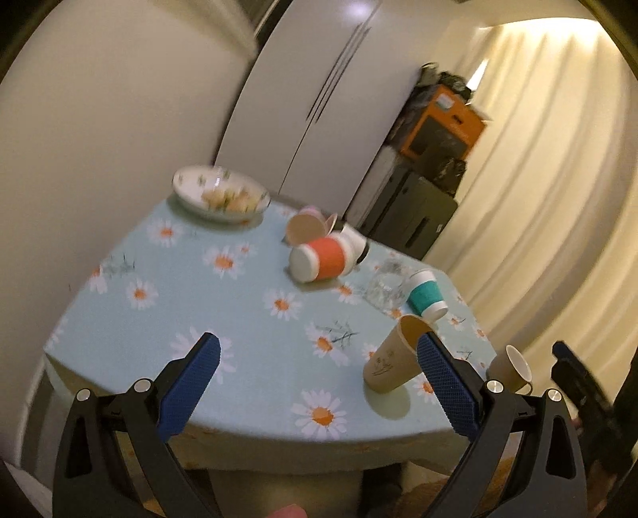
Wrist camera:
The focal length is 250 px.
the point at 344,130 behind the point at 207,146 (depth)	0.22 meters
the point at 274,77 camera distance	1.20 meters
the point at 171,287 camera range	0.26 meters
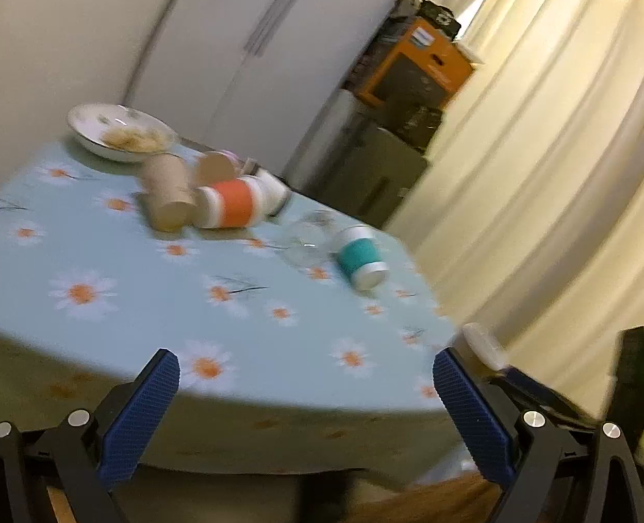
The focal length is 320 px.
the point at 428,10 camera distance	1.14 meters
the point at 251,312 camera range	0.34 meters
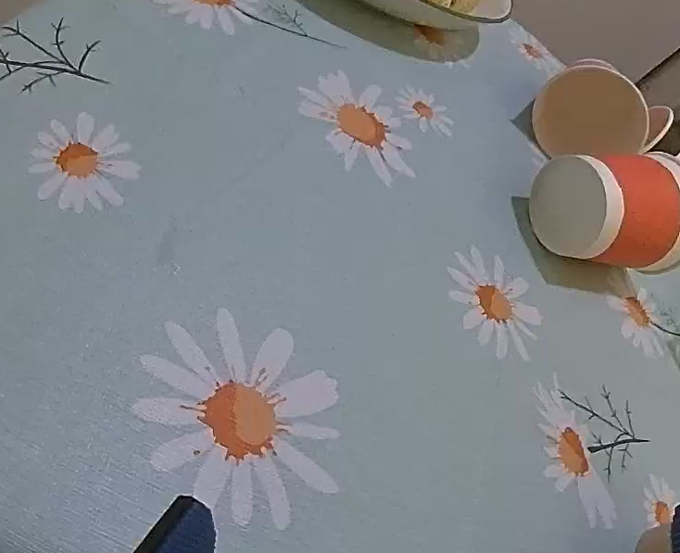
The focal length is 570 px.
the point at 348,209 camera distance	0.23 meters
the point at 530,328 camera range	0.26 meters
